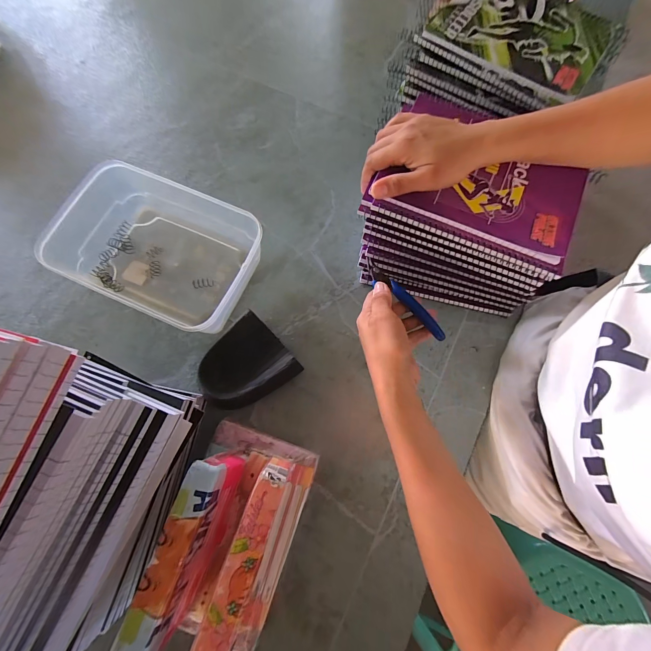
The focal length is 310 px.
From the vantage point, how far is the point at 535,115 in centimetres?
28.6

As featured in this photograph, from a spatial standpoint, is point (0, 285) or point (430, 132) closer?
point (430, 132)

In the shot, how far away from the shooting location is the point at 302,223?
439mm

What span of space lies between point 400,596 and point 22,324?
56.7 cm

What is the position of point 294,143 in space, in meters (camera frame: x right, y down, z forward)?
(-0.048, -0.285, 0.479)

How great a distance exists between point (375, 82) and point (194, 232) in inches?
15.50

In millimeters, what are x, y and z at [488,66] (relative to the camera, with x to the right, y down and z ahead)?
(196, -313, 370)

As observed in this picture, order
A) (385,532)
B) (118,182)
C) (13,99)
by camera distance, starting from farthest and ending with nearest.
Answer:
(13,99)
(118,182)
(385,532)

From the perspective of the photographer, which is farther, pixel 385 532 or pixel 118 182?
pixel 118 182

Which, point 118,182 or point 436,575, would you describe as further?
point 118,182

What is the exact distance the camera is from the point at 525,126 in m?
0.284

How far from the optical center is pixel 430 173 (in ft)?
0.961

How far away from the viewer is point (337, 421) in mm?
362

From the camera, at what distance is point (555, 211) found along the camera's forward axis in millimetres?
309

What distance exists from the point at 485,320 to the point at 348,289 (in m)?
0.182

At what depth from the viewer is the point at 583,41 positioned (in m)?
0.377

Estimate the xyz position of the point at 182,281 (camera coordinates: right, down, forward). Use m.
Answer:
(-0.191, -0.058, 0.410)

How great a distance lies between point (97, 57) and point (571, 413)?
2.843ft

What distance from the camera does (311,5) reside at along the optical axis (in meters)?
0.574

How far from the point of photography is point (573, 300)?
0.356 meters

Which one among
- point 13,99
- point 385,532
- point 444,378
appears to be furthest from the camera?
point 13,99

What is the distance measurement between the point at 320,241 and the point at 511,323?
276 millimetres

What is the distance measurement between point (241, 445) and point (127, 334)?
21.4cm
